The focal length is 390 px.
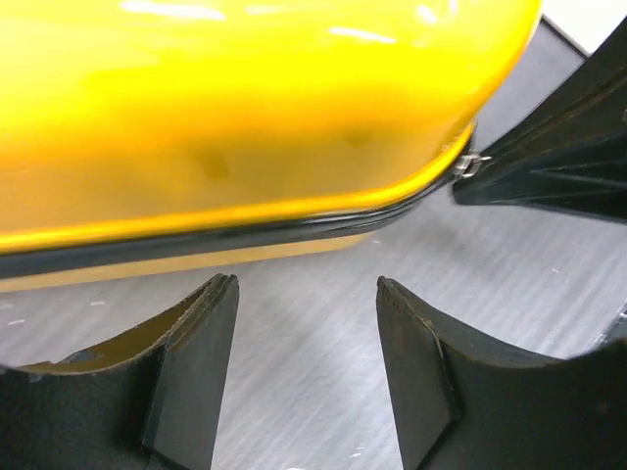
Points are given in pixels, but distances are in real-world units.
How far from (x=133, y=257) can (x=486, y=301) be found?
0.24m

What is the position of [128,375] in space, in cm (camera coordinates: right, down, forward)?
(-3.0, 2.2, 6.1)

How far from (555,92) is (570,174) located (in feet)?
0.11

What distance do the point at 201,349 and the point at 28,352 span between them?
240mm

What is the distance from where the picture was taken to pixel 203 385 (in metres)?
0.10

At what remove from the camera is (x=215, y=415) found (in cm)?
11.6

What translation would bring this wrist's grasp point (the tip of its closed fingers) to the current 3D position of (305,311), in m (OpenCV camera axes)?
(-0.003, 0.036, 0.130)

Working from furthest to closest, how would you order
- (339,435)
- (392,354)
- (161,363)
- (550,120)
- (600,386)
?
(339,435) → (550,120) → (392,354) → (161,363) → (600,386)

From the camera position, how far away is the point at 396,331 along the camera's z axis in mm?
114

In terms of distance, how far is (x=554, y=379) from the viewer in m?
0.04

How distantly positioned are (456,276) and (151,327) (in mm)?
247

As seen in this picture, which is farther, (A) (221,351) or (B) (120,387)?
(A) (221,351)

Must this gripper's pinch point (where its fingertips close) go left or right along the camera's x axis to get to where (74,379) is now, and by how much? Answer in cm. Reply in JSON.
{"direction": "left", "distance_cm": 2.7}

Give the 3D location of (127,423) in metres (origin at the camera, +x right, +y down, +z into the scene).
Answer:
(-0.030, 0.030, 0.062)

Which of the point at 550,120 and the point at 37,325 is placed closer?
the point at 550,120

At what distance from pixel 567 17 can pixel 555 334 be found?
0.933 ft

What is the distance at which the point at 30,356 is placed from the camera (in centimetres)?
26.3

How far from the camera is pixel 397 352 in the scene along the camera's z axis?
0.371ft

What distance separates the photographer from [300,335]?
0.28 m

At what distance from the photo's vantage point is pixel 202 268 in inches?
11.17

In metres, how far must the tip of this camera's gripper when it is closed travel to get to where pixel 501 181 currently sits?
0.10

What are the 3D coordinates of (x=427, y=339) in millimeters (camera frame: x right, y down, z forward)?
(25, 23, 86)

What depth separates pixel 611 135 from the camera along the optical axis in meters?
0.13

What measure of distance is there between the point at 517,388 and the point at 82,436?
6.1cm

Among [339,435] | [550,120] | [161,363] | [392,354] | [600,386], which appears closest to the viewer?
[600,386]

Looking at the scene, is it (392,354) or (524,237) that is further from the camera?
(524,237)

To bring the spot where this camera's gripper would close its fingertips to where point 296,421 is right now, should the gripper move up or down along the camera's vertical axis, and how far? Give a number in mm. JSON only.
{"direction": "down", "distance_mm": 108}
